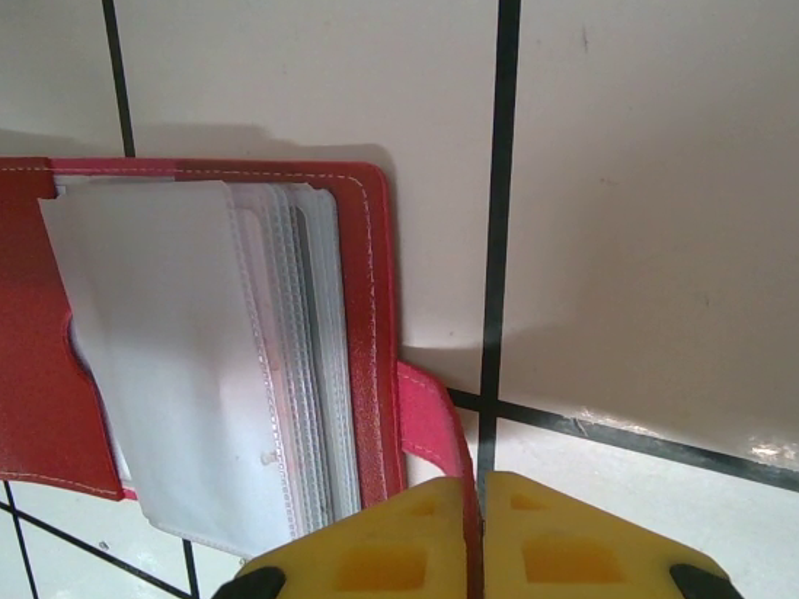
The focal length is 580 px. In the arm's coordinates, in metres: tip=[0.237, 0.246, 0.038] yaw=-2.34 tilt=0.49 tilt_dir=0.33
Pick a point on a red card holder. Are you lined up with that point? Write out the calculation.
Red card holder: at (51, 438)
Where the gripper would land: (530, 432)
Error right in the image ~ -0.151 m
Error up in the image ~ -0.027 m
Image right, in the arm's axes = (cos(yaw), sin(yaw)) = (cos(-2.34), sin(-2.34)) = (-0.696, -0.718)
Image up, in the arm's axes = (-sin(yaw), cos(yaw)) = (0.718, -0.696)
Move = error right * image right + error up * image up = -0.151 * (-0.696, -0.718) + (-0.027) * (0.718, -0.696) = (0.086, 0.127) m
New position = tip + move = (0.237, 0.246) + (0.086, 0.127) = (0.323, 0.373) m
Distance to move = sqrt(0.086**2 + 0.127**2) = 0.153 m
Lined up (within 0.02 m)? 0.153 >= 0.02, so no
